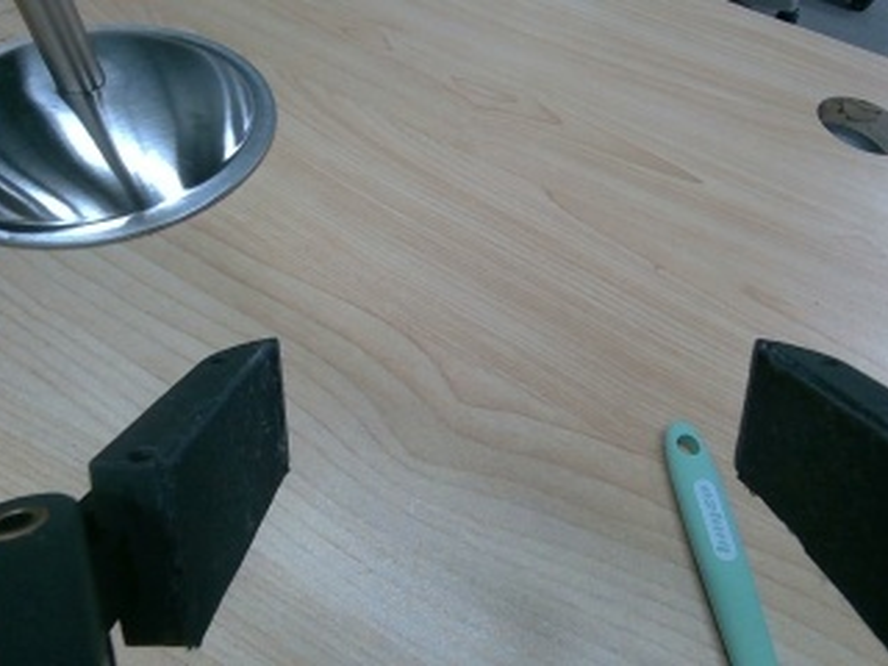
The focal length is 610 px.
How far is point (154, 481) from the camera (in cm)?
6.3
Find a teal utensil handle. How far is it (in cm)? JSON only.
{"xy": [711, 528], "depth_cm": 17.5}
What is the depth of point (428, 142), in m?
0.273
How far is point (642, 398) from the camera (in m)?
0.207
